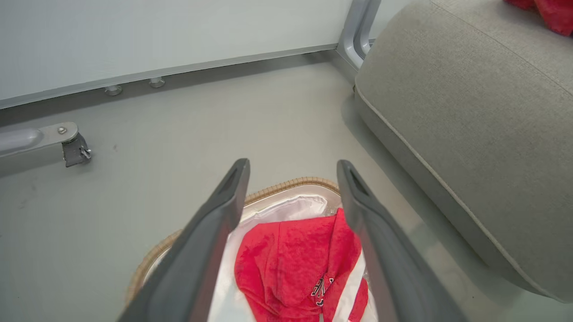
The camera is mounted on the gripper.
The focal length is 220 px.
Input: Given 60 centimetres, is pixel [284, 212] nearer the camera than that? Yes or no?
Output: Yes
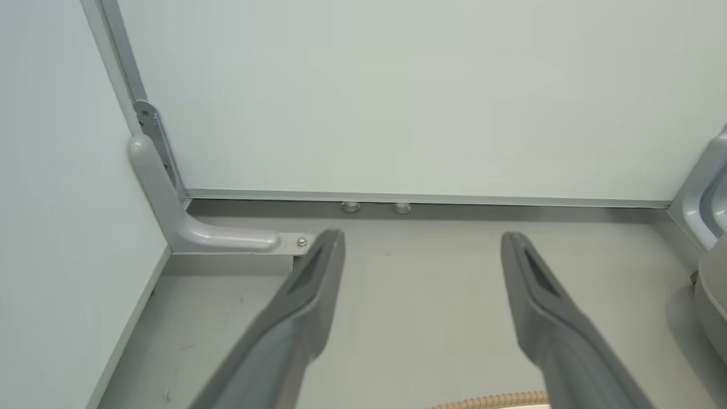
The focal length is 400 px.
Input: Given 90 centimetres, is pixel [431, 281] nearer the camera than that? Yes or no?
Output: Yes
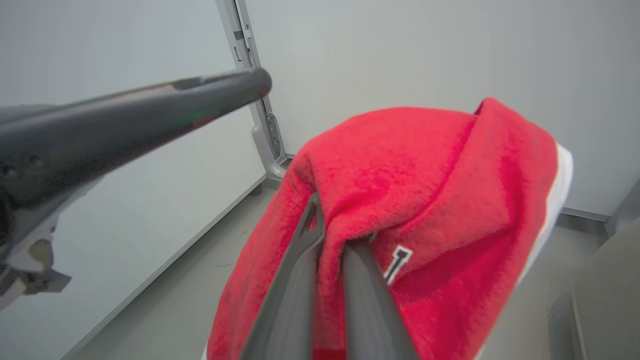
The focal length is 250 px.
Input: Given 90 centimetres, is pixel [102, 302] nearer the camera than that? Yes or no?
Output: Yes
